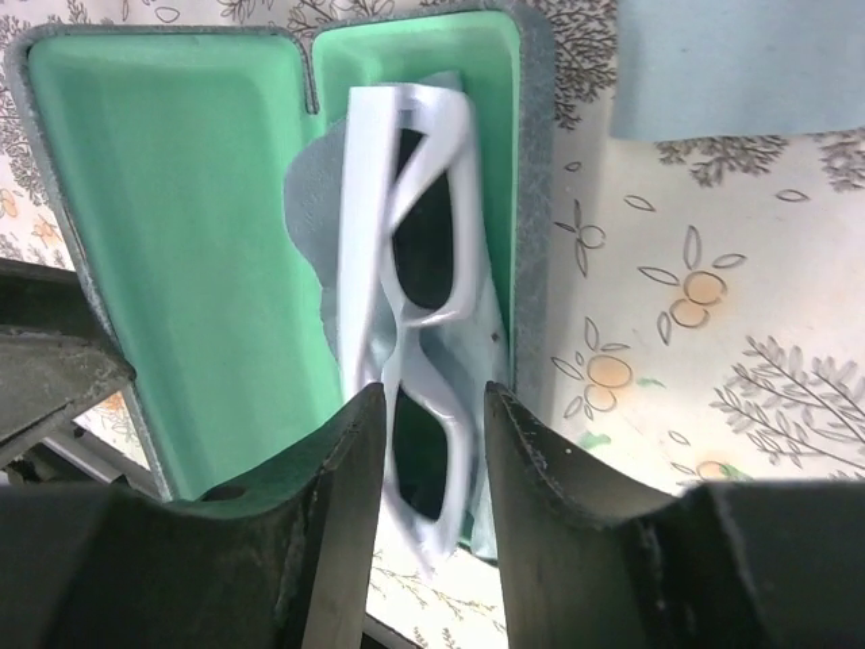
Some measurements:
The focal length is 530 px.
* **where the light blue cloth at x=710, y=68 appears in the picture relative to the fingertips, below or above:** Above.
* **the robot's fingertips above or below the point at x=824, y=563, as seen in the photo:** Above.
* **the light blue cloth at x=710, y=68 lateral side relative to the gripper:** Right.
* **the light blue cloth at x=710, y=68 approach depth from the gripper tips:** 3.7 cm.
